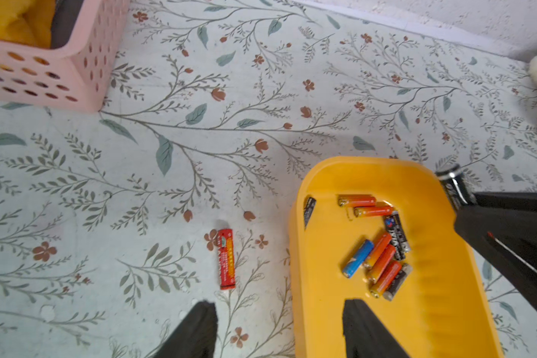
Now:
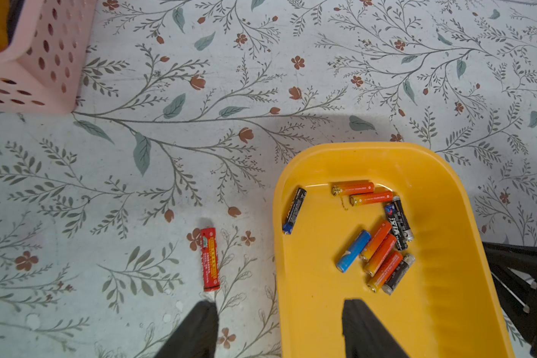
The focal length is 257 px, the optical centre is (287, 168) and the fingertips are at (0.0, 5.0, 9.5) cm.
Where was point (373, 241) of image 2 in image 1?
[376, 250]
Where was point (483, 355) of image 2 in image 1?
[476, 354]
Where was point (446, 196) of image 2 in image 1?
[440, 212]
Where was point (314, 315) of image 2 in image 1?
[322, 317]
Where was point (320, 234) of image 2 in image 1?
[328, 241]
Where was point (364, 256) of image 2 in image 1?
[367, 263]
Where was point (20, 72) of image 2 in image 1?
[69, 68]
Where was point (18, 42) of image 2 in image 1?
[75, 41]
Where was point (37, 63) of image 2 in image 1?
[83, 62]
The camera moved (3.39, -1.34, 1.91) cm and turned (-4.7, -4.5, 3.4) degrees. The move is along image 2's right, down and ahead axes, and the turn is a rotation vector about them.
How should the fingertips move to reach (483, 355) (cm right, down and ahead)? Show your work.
Same point in image 1: (476, 354)
Lens distortion: small
Without the rotation = (476, 354) rotated by (4.7, 4.5, -3.4) degrees = (508, 322)
Shift in y = 322 - 355 = -33 px
Pixels from centre = 322 - 168 = 154 px
Depth = (focal length × move down - pixels from centre × move ahead) / shift = (257 × (-1.34) - 154 × 1.91) / (-33) = (-344.38 - 294.14) / (-33) = -638.52 / (-33) = 19.3 cm
Right of the camera ≈ 14.9 cm
Down from the camera ≈ 13.2 cm
From the fingertips = (right, down, depth) - fingertips = (14.9, 13.2, 19.3) - (0.0, 5.0, 9.5) = (14.9, 8.2, 9.8) cm
Between the fingers? no
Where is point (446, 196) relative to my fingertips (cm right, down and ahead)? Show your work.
Same point in image 1: (440, 212)
Lens distortion: small
Without the rotation = (440, 212) rotated by (4.7, 4.5, -3.4) degrees = (469, 182)
Shift in x = 469 - 446 = 23 px
Pixels from centre = 469 - 287 = 182 px
Depth = (focal length × move right - pixels from centre × move ahead) / shift = (257 × 3.39 - 182 × 1.91) / 23 = (871.23 - 347.62) / 23 = 523.61 / 23 = 22.8 cm
Right of the camera ≈ 14.3 cm
Down from the camera ≈ 2.3 cm
From the fingertips = (right, down, depth) - fingertips = (14.3, 2.3, 22.8) - (0.0, 5.0, 9.5) = (14.3, -2.7, 13.3) cm
Between the fingers? no
